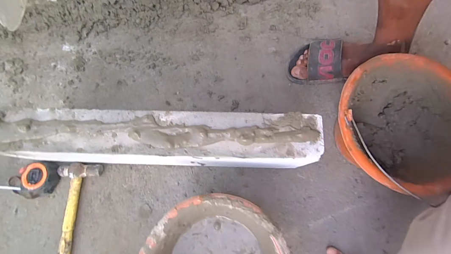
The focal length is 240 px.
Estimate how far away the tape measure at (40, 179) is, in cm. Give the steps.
Endpoints: (19, 178), (60, 178)
Real span ≈ 9.5 cm
Span in pixels = 60 − 19 = 41 px
Depth = focal length × real span / span in pixels = 240 × 9.5 / 41 = 55.6 cm
